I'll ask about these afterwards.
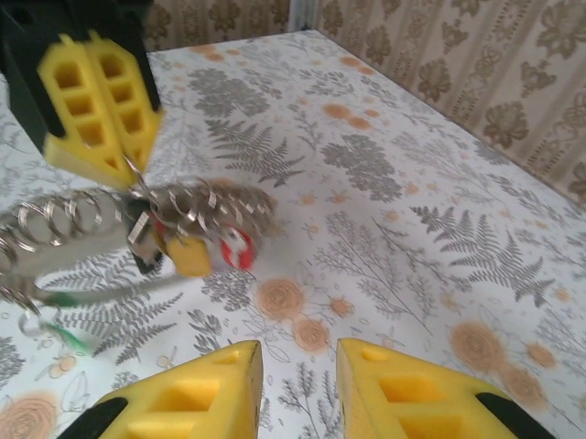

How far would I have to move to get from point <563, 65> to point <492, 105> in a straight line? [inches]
4.0
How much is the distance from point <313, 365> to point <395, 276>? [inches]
4.7
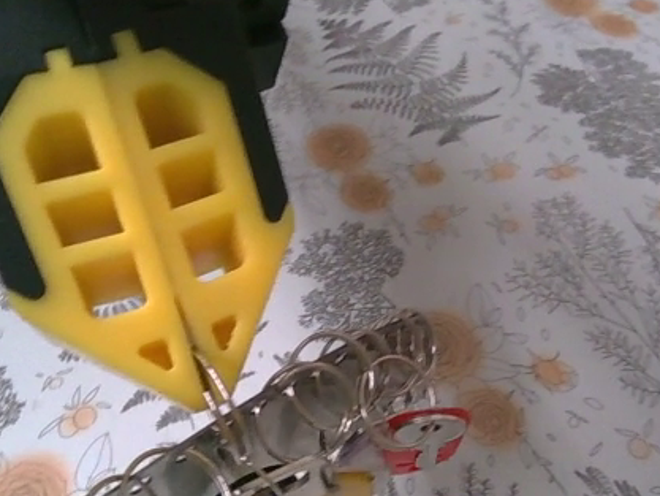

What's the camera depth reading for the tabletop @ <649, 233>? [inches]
13.2
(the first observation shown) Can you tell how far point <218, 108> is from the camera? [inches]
19.9
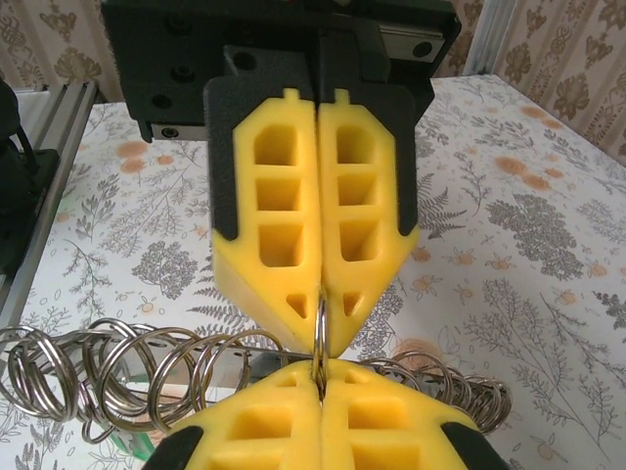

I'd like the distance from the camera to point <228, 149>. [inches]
3.5
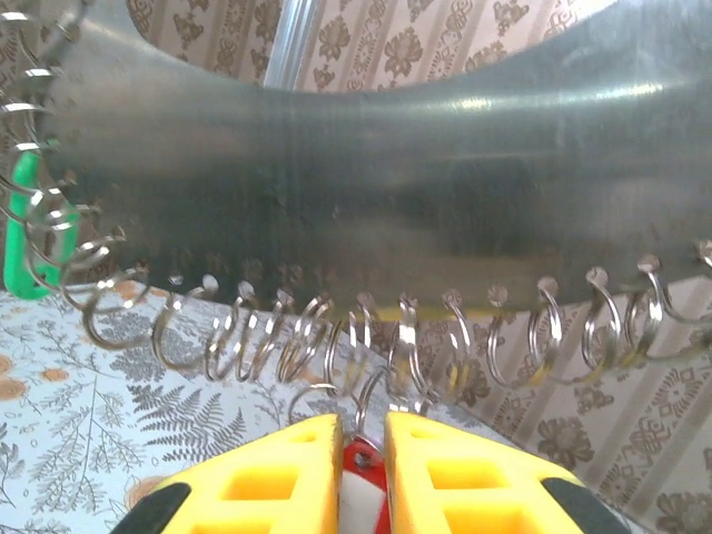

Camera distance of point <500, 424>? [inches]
23.3
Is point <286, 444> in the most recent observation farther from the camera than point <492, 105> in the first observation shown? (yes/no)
No
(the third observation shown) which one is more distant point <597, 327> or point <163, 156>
point <163, 156>
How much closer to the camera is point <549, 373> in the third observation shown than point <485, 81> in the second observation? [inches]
5.0
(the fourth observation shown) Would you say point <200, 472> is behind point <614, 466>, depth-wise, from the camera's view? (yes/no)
No
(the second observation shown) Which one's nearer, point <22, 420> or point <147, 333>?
point <147, 333>
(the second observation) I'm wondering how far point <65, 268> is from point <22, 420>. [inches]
8.2
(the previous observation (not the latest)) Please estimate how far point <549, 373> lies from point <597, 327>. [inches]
2.9
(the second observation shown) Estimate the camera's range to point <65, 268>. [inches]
4.1
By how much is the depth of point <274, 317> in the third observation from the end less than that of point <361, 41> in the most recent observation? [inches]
15.3
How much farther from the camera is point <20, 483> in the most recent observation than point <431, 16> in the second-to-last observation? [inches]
7.4
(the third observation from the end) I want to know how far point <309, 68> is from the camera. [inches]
17.0
